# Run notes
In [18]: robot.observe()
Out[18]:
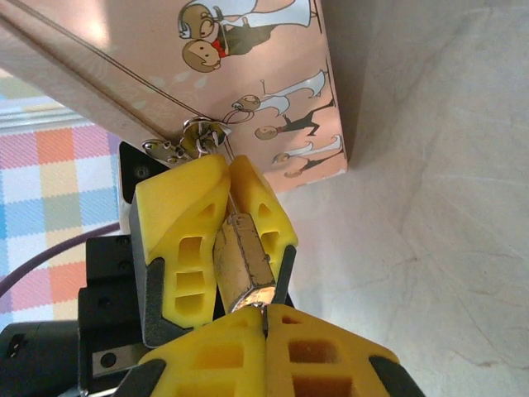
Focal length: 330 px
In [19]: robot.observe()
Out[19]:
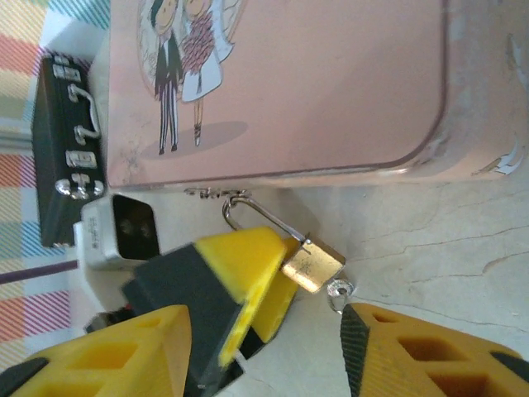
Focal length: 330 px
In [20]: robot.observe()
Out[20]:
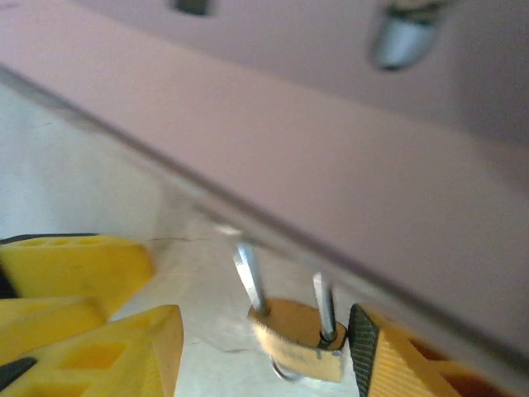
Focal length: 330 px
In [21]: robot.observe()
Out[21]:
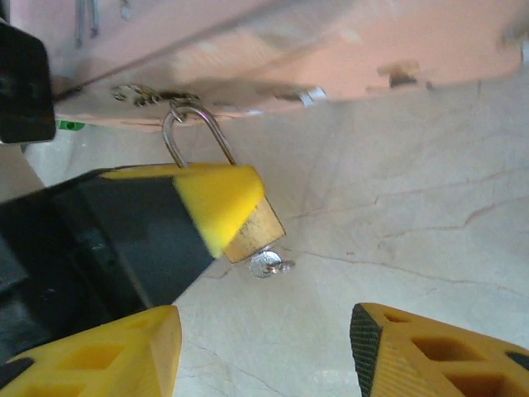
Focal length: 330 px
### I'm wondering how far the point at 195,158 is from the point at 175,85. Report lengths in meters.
0.091 m

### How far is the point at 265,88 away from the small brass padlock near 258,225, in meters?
0.059 m

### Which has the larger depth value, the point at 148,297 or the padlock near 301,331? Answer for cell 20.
the point at 148,297

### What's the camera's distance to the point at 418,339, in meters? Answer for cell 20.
0.072 m

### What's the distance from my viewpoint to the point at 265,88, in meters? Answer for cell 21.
0.135 m

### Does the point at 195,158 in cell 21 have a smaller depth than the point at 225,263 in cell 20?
nope

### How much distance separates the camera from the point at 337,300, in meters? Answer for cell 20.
0.117 m

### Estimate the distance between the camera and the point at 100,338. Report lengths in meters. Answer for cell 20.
0.072 m

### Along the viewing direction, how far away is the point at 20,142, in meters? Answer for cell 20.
0.217 m

